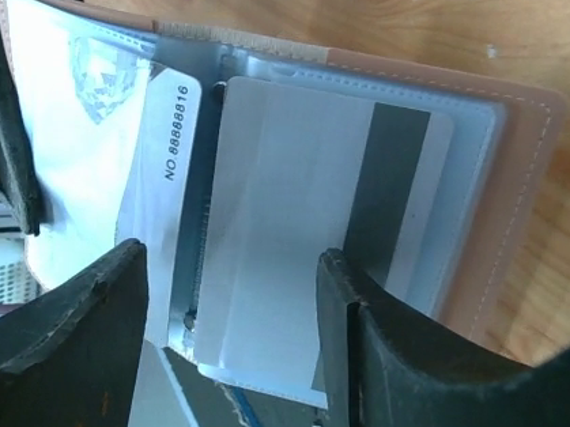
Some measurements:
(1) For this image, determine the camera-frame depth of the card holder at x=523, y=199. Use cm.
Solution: I'd say 14.6 cm.
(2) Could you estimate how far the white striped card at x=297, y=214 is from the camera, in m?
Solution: Estimated at 0.145 m.
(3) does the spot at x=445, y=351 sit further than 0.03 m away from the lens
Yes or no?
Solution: Yes
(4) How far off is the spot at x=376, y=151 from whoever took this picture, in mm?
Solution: Maybe 137 mm.
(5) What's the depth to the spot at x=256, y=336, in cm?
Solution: Somewhere near 16.0 cm.
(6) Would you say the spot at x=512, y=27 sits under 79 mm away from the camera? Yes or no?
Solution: No
